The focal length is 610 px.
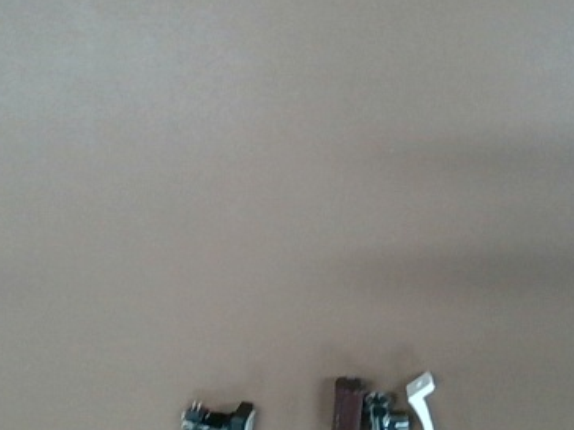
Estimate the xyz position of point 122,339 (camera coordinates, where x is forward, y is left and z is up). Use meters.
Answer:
(0.561, 0.151, -0.115)

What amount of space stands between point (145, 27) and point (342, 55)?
16.3cm

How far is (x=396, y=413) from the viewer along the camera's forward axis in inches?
21.74

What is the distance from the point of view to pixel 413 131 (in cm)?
51.9

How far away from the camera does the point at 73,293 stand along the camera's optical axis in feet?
1.82

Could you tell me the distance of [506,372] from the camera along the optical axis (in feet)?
1.82

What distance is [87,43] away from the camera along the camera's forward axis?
0.52 meters

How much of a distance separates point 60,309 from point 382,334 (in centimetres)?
29.4

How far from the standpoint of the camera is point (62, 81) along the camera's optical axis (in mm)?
522

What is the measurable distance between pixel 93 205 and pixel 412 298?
0.29 metres

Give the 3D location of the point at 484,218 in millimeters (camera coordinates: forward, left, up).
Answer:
(530, -174, -3)

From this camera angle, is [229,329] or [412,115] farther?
[229,329]

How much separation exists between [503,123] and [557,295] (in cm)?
16.4

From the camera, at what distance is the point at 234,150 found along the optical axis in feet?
1.73

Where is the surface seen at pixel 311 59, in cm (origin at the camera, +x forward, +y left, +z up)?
(51.2, -2.1, 12.8)

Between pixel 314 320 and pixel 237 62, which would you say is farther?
pixel 314 320

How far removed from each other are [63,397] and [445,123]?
1.407 feet

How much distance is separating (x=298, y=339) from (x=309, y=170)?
0.15 metres

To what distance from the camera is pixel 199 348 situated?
56.0 cm

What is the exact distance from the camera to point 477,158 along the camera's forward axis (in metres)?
0.52

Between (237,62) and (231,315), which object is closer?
(237,62)
